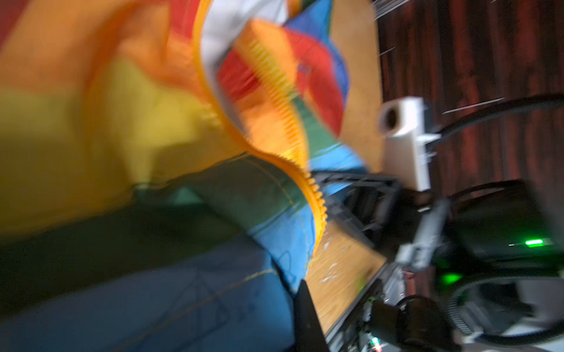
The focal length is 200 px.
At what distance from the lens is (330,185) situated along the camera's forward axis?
0.556 ft

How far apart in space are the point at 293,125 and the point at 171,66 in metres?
0.088

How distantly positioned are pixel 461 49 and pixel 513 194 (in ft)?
1.783

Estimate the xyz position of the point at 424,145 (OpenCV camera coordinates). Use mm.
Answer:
(132, -31, 195)

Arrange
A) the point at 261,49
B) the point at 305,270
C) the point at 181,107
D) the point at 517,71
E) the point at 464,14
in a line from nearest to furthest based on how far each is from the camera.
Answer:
1. the point at 305,270
2. the point at 181,107
3. the point at 261,49
4. the point at 517,71
5. the point at 464,14

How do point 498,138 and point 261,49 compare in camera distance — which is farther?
point 498,138

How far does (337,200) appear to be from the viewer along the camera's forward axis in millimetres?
172

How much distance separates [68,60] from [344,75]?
1.020 ft

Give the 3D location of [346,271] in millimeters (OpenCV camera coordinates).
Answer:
(103, 159, 366)

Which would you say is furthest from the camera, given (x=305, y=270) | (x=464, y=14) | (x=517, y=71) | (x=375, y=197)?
(x=464, y=14)

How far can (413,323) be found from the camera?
0.330 metres

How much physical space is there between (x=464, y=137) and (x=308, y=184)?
63.1 cm

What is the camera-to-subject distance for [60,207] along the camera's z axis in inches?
3.80

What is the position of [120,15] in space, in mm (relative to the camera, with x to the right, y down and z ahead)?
(-98, -88, 113)

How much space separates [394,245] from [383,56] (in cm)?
68.1

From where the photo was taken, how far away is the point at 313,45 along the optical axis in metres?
0.236

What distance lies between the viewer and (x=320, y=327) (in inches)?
2.58

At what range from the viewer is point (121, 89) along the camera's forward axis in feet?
0.330

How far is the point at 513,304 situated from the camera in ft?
0.636

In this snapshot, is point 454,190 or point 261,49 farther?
point 454,190

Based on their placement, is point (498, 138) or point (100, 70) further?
point (498, 138)

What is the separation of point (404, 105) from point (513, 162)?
51.0 cm

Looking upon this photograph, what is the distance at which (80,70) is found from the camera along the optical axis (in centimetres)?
10.1
